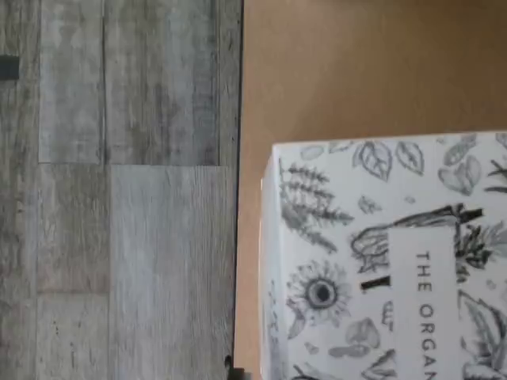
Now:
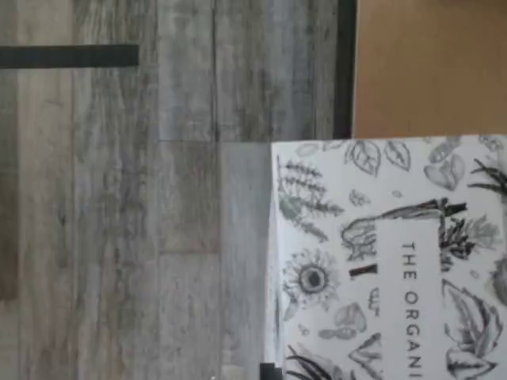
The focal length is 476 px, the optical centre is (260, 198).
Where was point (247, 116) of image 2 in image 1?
[141, 135]
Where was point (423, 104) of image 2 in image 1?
[319, 120]
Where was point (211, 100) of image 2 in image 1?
[99, 117]
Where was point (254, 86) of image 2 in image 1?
[149, 102]
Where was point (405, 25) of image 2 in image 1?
[297, 29]
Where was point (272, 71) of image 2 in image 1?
[169, 85]
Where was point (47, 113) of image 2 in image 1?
out of view
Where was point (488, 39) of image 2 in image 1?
[393, 44]
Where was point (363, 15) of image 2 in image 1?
[247, 17]
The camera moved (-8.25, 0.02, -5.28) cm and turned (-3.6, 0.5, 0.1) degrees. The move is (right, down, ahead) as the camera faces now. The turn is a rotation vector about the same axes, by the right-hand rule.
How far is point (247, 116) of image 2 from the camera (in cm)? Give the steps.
In image 1: (141, 135)
Lens distortion: small
With the camera's turn undone = (141, 135) rotated by (3.6, -0.5, -0.1) degrees = (135, 104)
Shift in x = 135 − 247 = -112 px
Pixels from centre = 135 − 260 = -125 px
Depth = (focal length × move right − pixels from centre × move ahead) / shift = (476 × (-8.25) − (-125) × (-5.28)) / (-112) = (-3927 − 660) / (-112) = -4587 / (-112) = 41.0 cm
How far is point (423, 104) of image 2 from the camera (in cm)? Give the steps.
In image 1: (319, 120)
Lens distortion: small
With the camera's turn undone = (319, 120) rotated by (3.6, -0.5, -0.1) degrees = (315, 89)
Shift in x = 315 − 423 = -108 px
Pixels from centre = 315 − 260 = 55 px
Depth = (focal length × move right − pixels from centre × move ahead) / shift = (476 × (-8.25) − 55 × (-5.28)) / (-108) = (-3927 − (-290.4)) / (-108) = -3636.6 / (-108) = 33.7 cm
